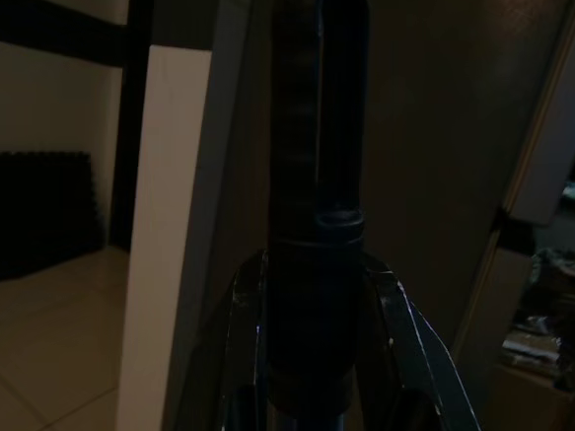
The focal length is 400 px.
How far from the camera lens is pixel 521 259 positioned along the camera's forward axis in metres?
0.516

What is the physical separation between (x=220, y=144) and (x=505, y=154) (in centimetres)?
45.2

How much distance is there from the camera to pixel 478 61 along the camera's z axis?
1.684 ft

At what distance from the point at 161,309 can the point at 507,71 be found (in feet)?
2.224

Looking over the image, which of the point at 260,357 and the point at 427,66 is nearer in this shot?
the point at 260,357

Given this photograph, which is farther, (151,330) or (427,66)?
(151,330)

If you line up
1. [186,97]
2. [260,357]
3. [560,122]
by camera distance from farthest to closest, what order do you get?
[186,97], [560,122], [260,357]

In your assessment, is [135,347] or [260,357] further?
[135,347]

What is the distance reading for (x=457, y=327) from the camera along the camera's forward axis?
22.09 inches

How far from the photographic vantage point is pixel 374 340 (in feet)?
0.252

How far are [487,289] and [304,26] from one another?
0.556 metres

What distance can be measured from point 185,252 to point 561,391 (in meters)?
1.224

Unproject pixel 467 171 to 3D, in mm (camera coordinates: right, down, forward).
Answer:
(242, -60, 534)

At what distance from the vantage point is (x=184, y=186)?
68.8 cm

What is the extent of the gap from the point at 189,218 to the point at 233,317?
0.642 m

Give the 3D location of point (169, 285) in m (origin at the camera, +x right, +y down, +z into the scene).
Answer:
(-0.219, 0.129, 0.724)

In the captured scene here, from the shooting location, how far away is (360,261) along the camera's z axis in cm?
8.6

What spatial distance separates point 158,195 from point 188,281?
169 mm

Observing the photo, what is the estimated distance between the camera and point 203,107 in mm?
654

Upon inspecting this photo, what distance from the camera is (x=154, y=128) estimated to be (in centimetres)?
70.8

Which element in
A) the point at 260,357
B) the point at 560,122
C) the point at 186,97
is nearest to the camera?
the point at 260,357

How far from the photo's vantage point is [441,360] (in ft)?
0.222

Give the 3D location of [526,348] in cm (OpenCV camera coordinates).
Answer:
(77.4, 43.2, 128.3)
